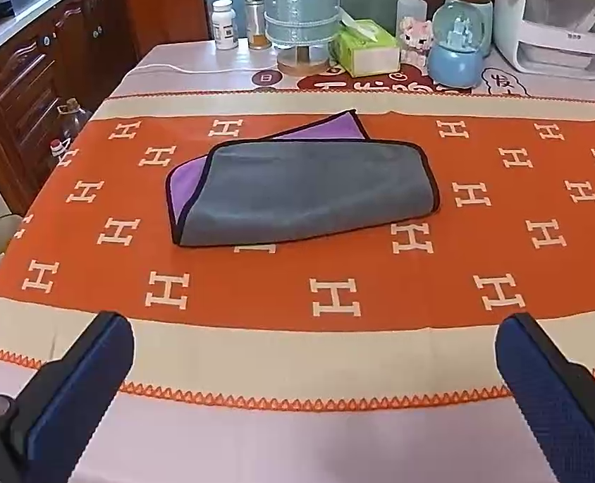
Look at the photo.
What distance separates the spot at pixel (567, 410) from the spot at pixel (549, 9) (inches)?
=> 33.4 inches or so.
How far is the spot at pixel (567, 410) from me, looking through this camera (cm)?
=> The spot at pixel (567, 410) sits about 7.3 centimeters away.
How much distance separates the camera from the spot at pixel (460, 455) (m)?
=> Somewhere near 0.316 meters.
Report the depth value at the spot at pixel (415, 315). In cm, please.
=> 41.2 centimeters or so.
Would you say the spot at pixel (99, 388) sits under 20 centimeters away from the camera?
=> Yep
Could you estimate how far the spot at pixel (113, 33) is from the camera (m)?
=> 1.963 meters, roughly.
